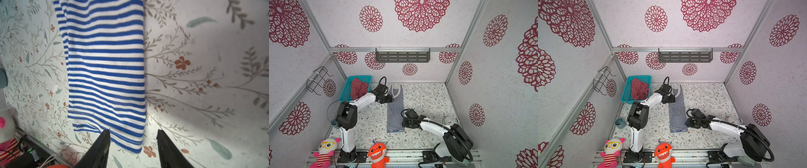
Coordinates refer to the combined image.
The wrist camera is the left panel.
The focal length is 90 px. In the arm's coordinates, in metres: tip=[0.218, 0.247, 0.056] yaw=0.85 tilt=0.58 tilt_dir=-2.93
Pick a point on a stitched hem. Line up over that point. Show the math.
Stitched hem: at (123, 136)
Spot straight below the gripper: (145, 118)
Offset right in the picture ~ -0.033 m
Offset up in the picture ~ -0.033 m
Picture right, in the arm's axes = (cos(yaw), sin(yaw)) = (cos(0.85), sin(0.85)) = (0.660, 0.751)
Picture up, in the arm's axes = (-sin(yaw), cos(yaw)) = (-0.751, 0.660)
Move = offset right * picture right + offset up * picture up = -0.033 * (0.660, 0.751) + (-0.033) * (-0.751, 0.660) = (0.003, -0.047) m
Target = tip + move = (0.218, 0.247) + (0.003, -0.047) = (0.221, 0.200) m
Length of the move = sqrt(0.003**2 + (-0.047)**2) = 0.047 m
Lined up before moving (within 0.02 m)? 0.047 >= 0.02, so no
